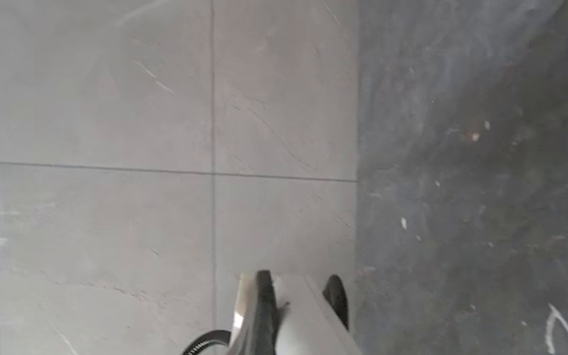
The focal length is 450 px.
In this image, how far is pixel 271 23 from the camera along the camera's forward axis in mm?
660

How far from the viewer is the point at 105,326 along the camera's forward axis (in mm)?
584

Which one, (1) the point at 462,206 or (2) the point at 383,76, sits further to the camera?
(2) the point at 383,76

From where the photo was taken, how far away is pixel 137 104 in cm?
62.1

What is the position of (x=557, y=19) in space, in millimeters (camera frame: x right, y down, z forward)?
(147, -78, 238)

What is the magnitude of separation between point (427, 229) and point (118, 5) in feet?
1.548

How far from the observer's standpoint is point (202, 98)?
63.4cm

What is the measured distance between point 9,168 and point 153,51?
0.215 m

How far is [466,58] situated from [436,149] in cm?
6.9

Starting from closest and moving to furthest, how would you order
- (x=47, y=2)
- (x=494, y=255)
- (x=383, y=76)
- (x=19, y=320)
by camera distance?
(x=494, y=255) → (x=383, y=76) → (x=19, y=320) → (x=47, y=2)

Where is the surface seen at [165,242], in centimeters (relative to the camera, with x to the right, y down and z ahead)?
(-15.1, 8.5, 60.6)

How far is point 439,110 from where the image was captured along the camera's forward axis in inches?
14.28

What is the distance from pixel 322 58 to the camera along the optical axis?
2.185ft

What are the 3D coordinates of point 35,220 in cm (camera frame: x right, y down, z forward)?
(-29.4, 5.6, 58.7)

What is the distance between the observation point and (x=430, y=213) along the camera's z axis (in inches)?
14.43

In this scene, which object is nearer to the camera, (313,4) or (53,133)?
(53,133)

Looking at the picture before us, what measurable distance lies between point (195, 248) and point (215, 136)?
0.466 feet

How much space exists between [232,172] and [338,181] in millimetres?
148

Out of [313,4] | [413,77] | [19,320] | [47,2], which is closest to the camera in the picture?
[413,77]

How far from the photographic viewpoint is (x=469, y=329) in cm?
29.3

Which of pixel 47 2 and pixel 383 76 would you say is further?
pixel 47 2

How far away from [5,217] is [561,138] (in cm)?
59.6

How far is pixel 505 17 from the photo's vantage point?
28.5 centimetres
